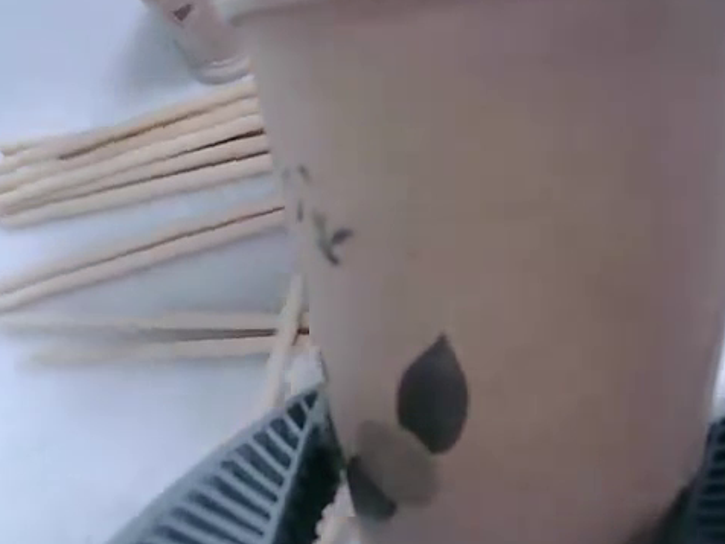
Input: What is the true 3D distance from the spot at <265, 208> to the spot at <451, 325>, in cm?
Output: 16 cm
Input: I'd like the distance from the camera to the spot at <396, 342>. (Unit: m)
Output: 0.08 m
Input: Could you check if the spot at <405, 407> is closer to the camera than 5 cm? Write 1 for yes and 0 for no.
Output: 0
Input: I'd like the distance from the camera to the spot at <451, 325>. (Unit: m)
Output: 0.08 m
